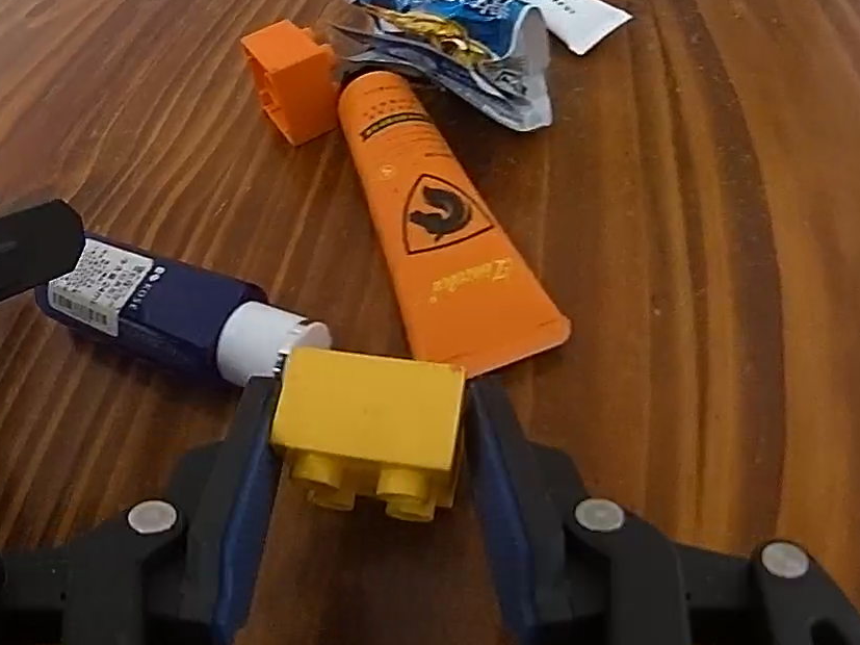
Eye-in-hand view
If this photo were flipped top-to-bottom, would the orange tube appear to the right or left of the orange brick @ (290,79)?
right
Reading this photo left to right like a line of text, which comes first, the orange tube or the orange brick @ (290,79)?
the orange brick
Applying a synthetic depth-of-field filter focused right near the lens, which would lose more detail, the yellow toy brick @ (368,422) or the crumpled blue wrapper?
the crumpled blue wrapper
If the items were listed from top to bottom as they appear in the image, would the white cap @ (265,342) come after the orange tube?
yes
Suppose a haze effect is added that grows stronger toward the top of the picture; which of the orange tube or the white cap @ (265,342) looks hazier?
the orange tube
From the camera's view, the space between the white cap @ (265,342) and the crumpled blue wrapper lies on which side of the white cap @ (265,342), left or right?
right
